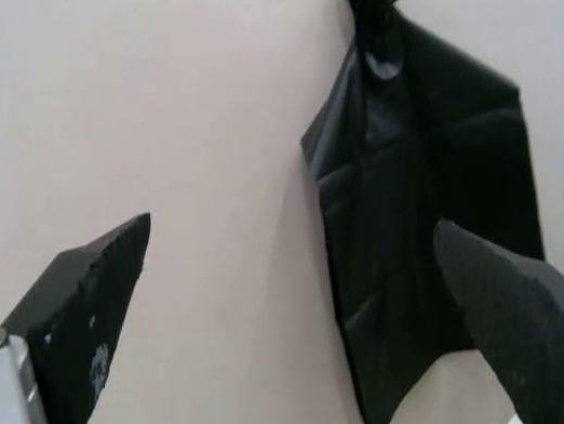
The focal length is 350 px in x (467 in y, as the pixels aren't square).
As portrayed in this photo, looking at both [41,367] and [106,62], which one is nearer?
[41,367]

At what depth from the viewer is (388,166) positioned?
442 mm

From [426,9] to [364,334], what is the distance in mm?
349

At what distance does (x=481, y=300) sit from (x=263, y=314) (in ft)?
1.114

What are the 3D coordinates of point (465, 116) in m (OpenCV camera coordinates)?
(0.227, -0.089, 0.452)

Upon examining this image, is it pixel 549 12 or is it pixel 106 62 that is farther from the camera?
pixel 549 12

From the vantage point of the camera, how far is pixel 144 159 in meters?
0.389

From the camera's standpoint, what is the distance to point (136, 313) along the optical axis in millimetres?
386

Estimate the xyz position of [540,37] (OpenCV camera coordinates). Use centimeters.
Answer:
(39.5, -20.0, 56.6)

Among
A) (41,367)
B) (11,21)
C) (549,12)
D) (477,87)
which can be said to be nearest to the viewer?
(41,367)

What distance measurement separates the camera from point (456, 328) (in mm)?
506

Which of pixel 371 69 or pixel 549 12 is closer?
pixel 371 69

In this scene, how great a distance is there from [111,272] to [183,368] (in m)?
0.332

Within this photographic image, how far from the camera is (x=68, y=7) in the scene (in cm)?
36.9

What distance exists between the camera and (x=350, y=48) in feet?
1.422

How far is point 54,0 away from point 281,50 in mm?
257

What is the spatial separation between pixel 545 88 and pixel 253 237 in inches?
19.40

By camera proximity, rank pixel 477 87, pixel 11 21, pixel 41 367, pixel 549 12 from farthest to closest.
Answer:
1. pixel 549 12
2. pixel 477 87
3. pixel 11 21
4. pixel 41 367

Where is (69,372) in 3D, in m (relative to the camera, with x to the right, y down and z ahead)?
(-0.051, 0.029, 0.079)

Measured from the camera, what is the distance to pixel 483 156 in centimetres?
45.3

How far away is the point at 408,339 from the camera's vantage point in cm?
45.8

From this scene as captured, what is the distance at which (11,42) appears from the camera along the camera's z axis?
0.353 m

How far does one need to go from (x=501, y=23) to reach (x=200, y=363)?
562mm
